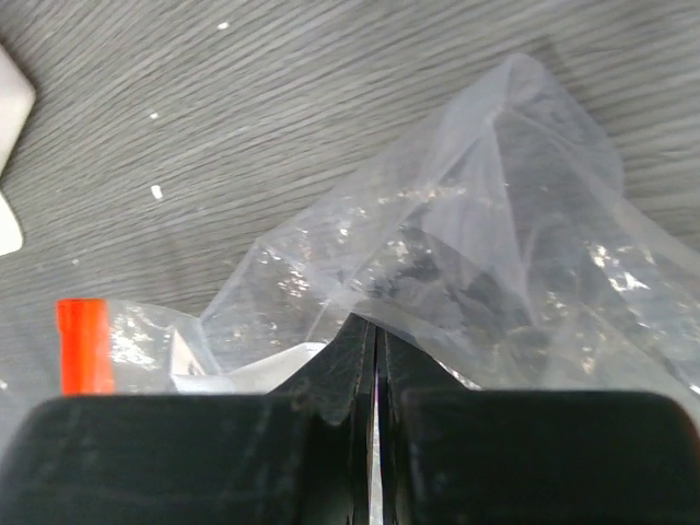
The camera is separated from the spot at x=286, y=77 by 13.2 cm.
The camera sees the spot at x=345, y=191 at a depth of 13.9 cm.
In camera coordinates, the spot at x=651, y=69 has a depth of 8.9 cm.
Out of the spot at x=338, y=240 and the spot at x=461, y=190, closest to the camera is the spot at x=461, y=190.
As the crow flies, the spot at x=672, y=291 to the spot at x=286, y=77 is 11.2 cm.
